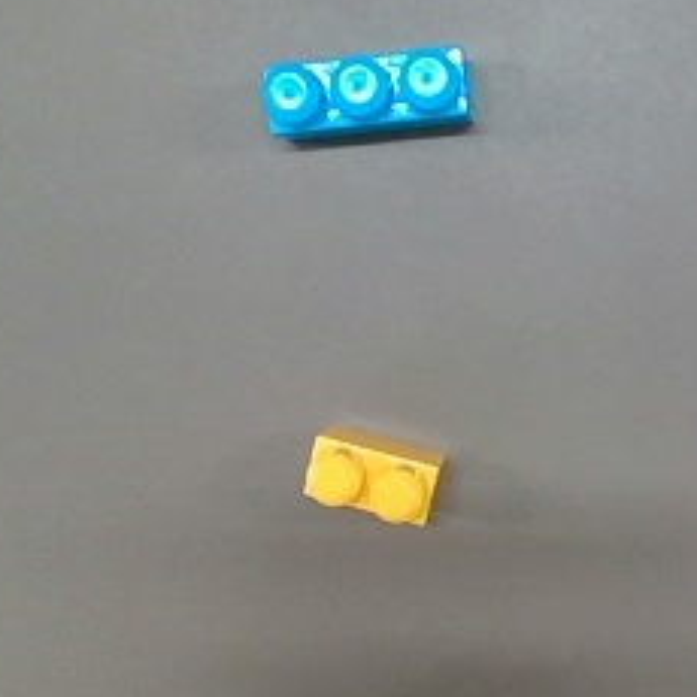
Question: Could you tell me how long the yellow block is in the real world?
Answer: Approx. 0.062 metres.

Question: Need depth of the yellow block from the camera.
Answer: Approx. 0.572 metres.

